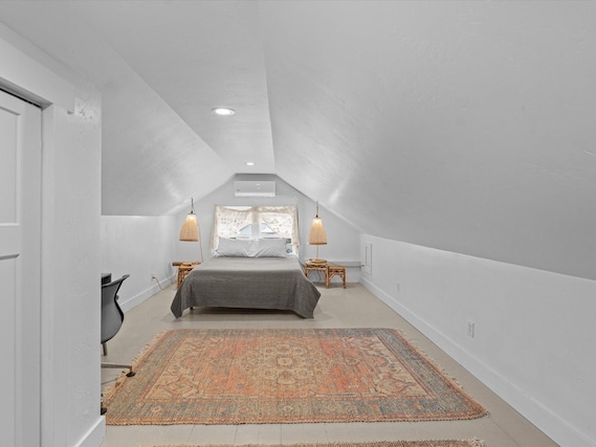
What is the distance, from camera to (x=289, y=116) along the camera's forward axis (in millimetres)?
2429

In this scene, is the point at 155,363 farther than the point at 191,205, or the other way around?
the point at 191,205

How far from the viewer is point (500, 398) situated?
2488 mm

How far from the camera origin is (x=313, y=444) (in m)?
2.00

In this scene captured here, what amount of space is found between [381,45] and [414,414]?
2.11 meters

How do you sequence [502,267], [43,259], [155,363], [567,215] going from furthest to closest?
[155,363], [502,267], [43,259], [567,215]

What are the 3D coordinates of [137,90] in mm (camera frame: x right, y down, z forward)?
(-946, -784, 2192)

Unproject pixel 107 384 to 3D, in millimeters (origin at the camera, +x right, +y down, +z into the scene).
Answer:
(-1351, 1142, 2630)

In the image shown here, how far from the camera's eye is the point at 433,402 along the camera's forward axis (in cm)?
245

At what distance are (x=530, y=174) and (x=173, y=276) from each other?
6.28 meters

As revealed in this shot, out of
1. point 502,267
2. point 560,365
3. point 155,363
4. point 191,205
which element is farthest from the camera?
point 191,205

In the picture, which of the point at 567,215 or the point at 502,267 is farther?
the point at 502,267

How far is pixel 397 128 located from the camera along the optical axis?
1.56m

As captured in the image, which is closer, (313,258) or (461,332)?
(461,332)

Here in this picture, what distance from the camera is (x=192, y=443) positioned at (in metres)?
2.00

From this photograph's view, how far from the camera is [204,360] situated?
3.08 metres

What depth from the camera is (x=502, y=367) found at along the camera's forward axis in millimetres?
2506

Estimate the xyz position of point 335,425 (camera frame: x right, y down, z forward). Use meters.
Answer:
(0.22, 1.18, 2.19)

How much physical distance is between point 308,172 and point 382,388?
7.59 feet

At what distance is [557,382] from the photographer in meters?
2.02

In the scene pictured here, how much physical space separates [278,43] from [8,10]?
37.3 inches

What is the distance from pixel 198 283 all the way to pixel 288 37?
3.64 metres

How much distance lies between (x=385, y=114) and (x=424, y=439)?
5.72ft
